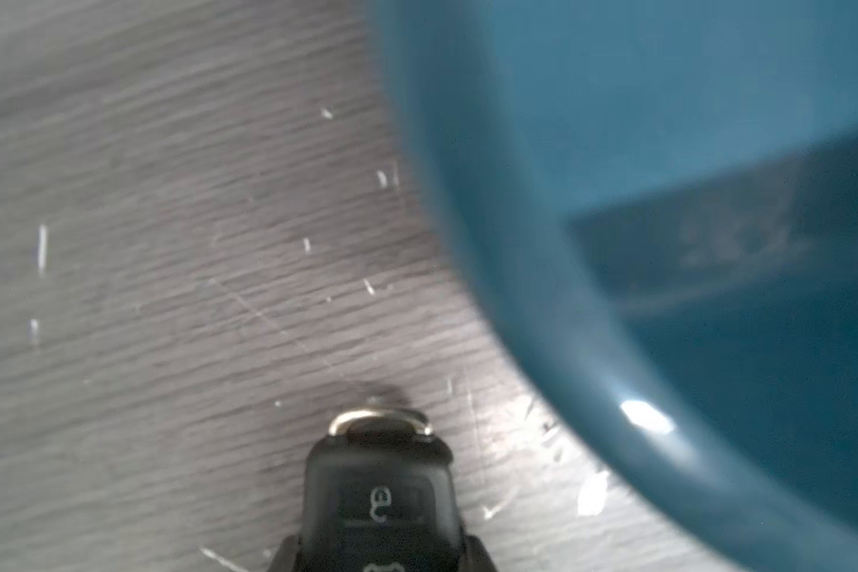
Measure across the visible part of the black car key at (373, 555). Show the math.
True size: about 3.2 cm
Edge pixels: (302, 555), (460, 555)
Apparent size = 460 - 302 = 158 px
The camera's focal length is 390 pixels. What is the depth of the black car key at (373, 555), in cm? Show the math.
Distance = focal length * true size / apparent size = 390 * 3.2 / 158 = 7.9 cm
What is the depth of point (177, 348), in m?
0.089
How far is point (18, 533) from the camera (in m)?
0.094
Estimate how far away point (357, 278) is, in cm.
8.7
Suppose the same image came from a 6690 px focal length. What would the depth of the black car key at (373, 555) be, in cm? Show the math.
Distance = focal length * true size / apparent size = 6690 * 3.2 / 158 = 135.5 cm
